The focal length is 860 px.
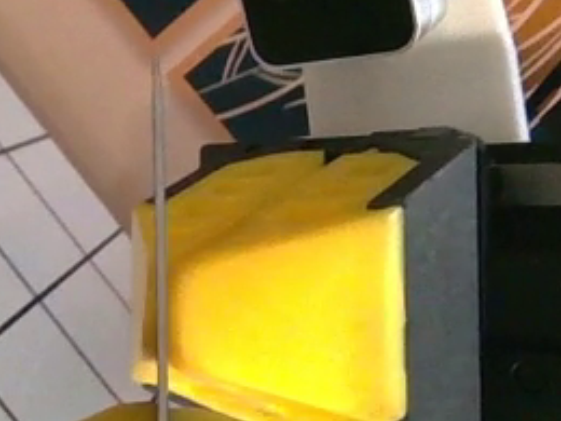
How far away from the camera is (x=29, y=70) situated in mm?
731

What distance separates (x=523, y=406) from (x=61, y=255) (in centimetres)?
45.3

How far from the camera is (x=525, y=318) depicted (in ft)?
0.593

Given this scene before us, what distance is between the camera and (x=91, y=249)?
0.633 meters

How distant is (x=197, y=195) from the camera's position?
6.43 inches

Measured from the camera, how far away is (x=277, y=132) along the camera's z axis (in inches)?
29.08

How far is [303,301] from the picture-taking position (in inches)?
5.16

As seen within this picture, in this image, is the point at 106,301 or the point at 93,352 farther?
the point at 106,301

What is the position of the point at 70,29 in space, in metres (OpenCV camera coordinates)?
(-0.186, -0.161, 0.733)

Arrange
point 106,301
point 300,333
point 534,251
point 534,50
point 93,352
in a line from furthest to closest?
point 534,50 > point 106,301 > point 93,352 > point 534,251 > point 300,333

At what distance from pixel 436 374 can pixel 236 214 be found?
41 mm

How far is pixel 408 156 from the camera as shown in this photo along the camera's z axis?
16.3 cm

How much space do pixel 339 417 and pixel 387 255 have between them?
2.5 cm

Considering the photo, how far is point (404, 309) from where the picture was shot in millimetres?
136

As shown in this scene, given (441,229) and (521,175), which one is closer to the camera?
(441,229)

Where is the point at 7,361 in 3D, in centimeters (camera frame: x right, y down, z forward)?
(-14.7, 8.2, 45.3)

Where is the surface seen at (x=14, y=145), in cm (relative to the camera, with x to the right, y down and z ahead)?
(-20.3, -4.9, 63.0)

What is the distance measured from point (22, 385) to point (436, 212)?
0.359m

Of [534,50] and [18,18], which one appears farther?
[18,18]

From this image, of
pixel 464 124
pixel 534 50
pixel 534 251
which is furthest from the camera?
pixel 534 50

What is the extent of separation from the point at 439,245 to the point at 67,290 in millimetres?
448

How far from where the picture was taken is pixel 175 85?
28.98 inches

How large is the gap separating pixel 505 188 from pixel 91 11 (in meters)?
0.605
